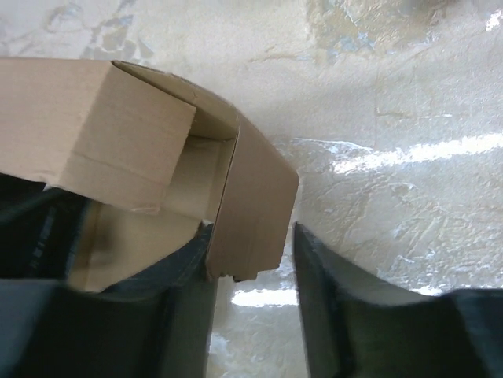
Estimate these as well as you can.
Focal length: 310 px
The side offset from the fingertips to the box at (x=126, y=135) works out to 5.5 cm left.
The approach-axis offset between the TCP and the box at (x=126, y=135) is 2.1 cm.
